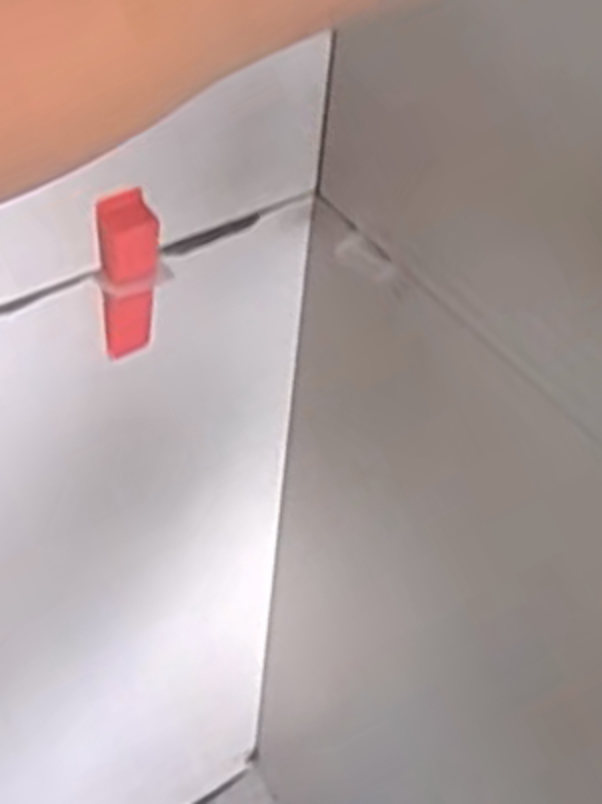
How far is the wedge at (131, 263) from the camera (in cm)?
48.1
